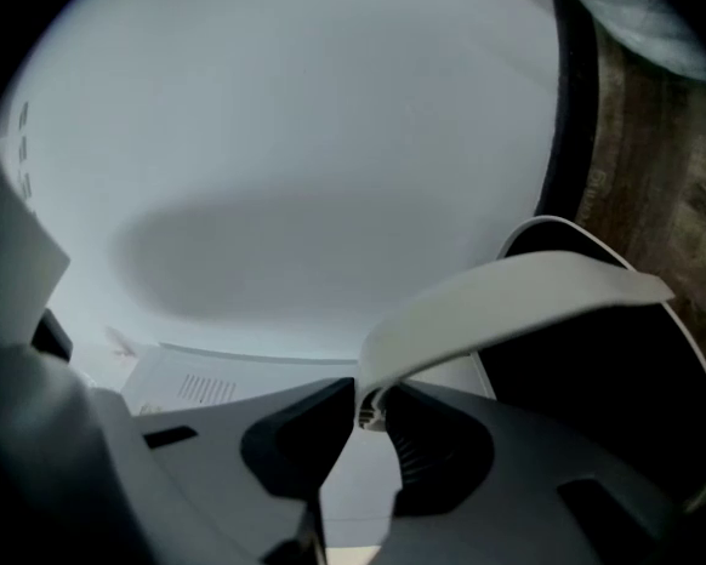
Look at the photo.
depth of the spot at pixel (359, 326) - 26 centimeters
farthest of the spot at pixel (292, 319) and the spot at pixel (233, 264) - the spot at pixel (292, 319)
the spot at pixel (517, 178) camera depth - 16 centimeters
